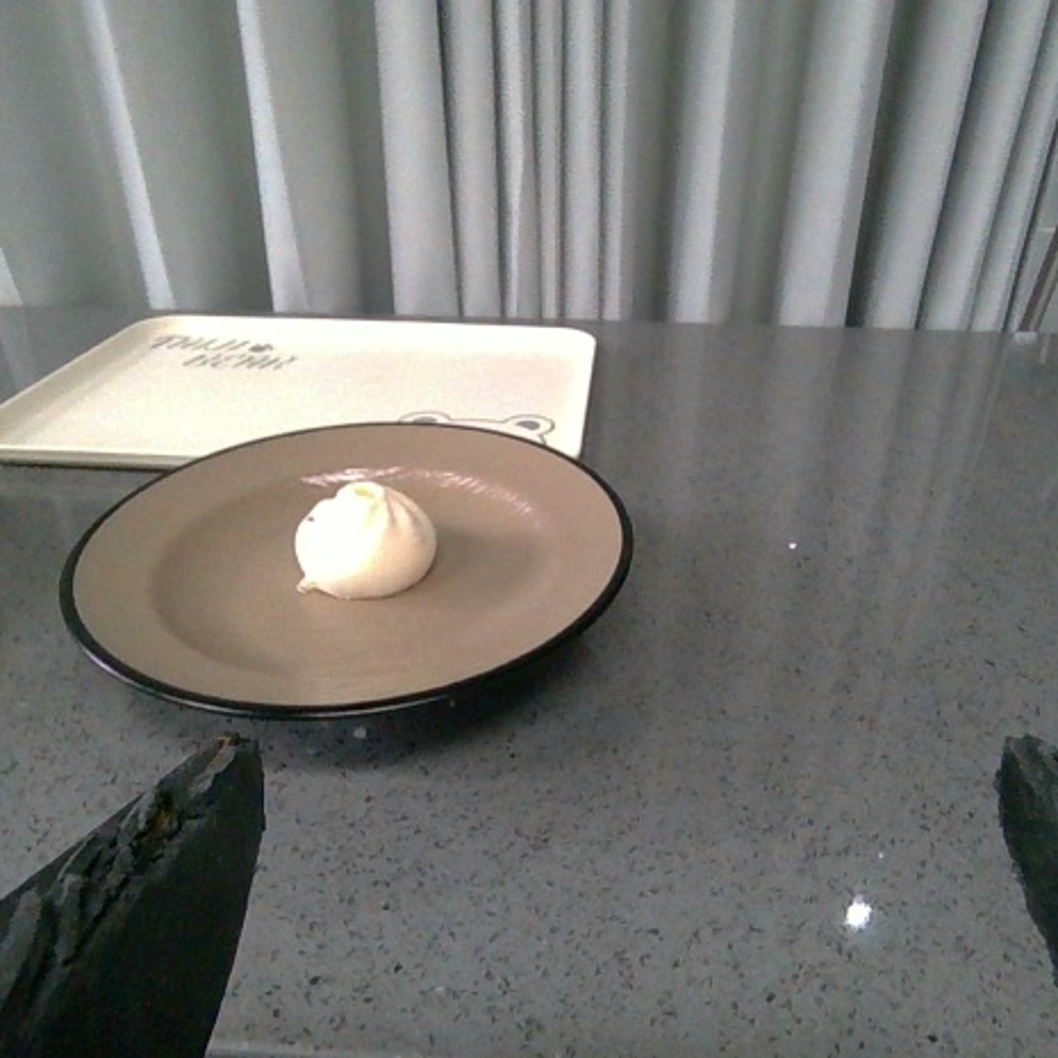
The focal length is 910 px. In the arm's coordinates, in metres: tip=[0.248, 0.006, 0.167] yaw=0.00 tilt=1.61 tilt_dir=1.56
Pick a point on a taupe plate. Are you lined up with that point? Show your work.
Taupe plate: at (180, 601)
Going straight down, the gripper lands: below the image
Offset right in the image ≈ -0.153 m
Offset up in the image ≈ 0.232 m
Image right, in the arm's axes = (cos(yaw), sin(yaw)) = (cos(0.00), sin(0.00)) = (1.000, 0.000)
Image up, in the arm's axes = (-sin(yaw), cos(yaw)) = (0.000, 1.000)
Move = offset right × image right + offset up × image up = -0.153 × (1.000, 0.000) + 0.232 × (0.000, 1.000) = (-0.153, 0.232) m
Target = tip + move = (0.248, 0.006) + (-0.153, 0.232) = (0.095, 0.238) m
Distance to move = √((-0.153)² + 0.232²) = 0.278 m
Lined up (within 0.02 m)? 0.278 ≥ 0.02, so no
